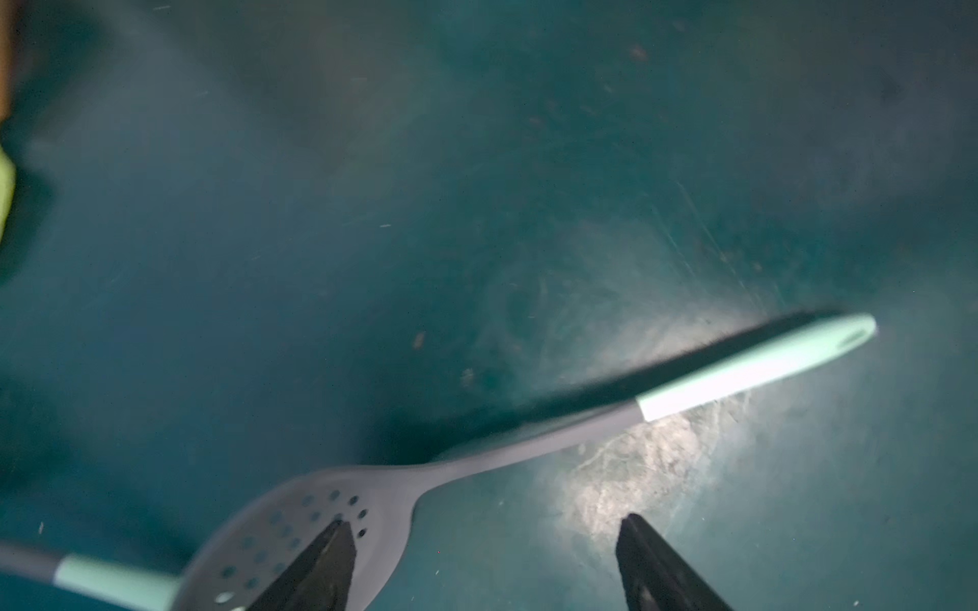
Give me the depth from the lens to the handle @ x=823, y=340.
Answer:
6.4 in
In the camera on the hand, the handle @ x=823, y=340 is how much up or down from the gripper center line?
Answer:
0.5 in up
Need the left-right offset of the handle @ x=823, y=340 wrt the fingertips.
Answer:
6.4 in to the right
